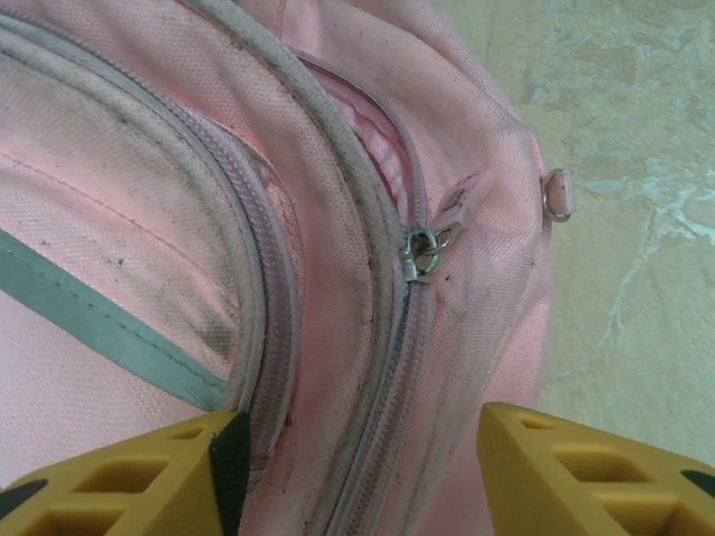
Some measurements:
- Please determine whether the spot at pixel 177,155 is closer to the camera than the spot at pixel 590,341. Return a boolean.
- True
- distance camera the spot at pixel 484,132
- The spot at pixel 484,132 sits about 123 mm away.
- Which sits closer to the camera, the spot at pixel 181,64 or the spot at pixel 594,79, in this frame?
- The spot at pixel 181,64 is closer.
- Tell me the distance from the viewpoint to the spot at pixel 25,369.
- Somewhere near 114 mm.
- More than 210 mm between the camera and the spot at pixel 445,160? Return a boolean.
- False
